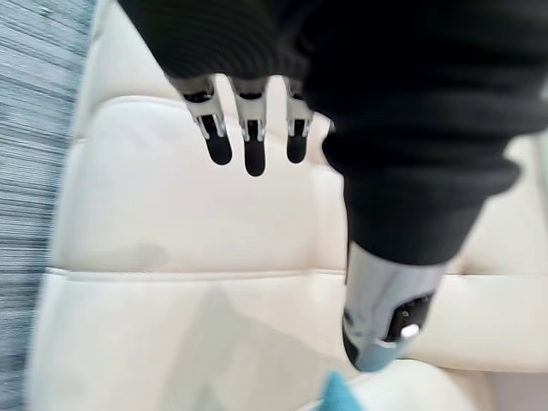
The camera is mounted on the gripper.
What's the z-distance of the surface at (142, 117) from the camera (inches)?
About 10.1 inches
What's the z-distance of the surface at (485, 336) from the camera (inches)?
About 20.9 inches
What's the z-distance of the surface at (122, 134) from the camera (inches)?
About 10.0 inches
